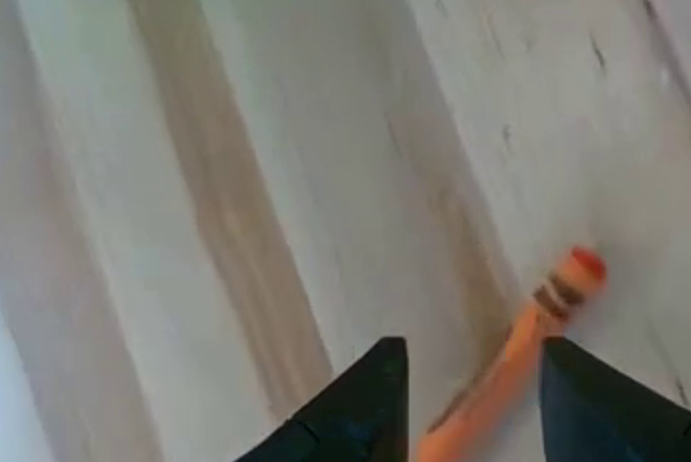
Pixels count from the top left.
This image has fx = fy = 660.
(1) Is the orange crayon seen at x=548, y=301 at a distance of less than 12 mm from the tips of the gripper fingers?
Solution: no
